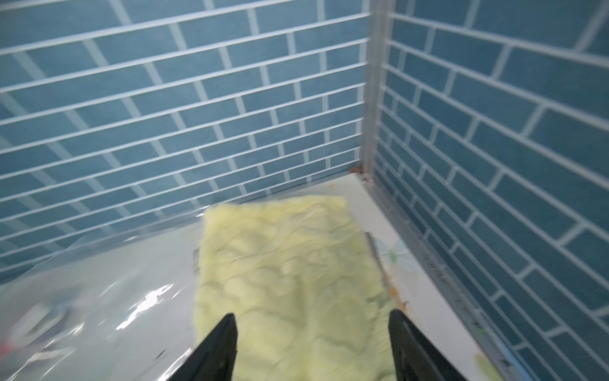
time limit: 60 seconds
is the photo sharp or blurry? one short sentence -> it's fairly blurry, especially towards the edges.
How far does the blanket at (290, 264) lie from the point of view of this shot, in cm? Digits only. -> 26.7
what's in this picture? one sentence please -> a yellow cloth is laid out on a pale surface in a corner between two tiled walls, with two dark gripper fingers at the bottom edge.
Can you tell me which is farther away, the point at (291, 41) or the point at (381, 284)? -> point at (291, 41)
I want to know how far the point at (500, 256) is from the camera. Use cm. Digits only. -> 32.5
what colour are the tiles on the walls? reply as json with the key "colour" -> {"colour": "blue"}
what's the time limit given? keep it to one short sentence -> the time limit is 60 seconds.
